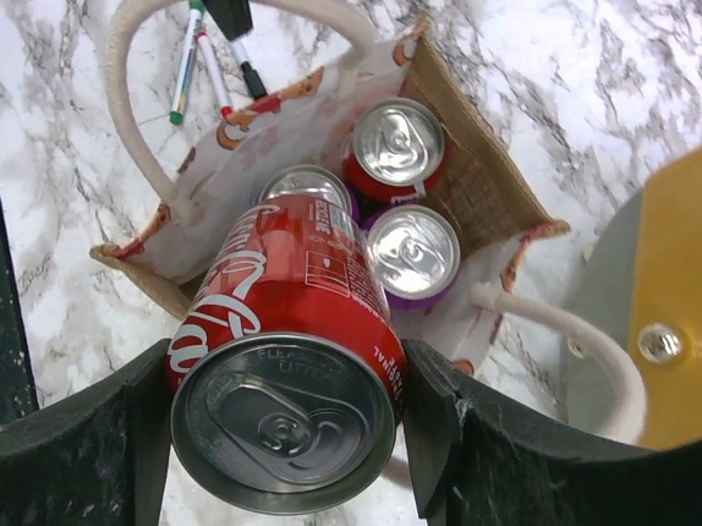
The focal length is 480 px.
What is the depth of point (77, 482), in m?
0.037
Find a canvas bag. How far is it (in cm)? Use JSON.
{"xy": [301, 124], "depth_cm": 27.0}
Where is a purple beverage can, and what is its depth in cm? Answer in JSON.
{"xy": [412, 242], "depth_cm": 27.7}
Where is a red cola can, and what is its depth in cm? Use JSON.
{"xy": [288, 360], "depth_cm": 10.6}
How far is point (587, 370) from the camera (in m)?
0.331
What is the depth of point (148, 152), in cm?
21.3
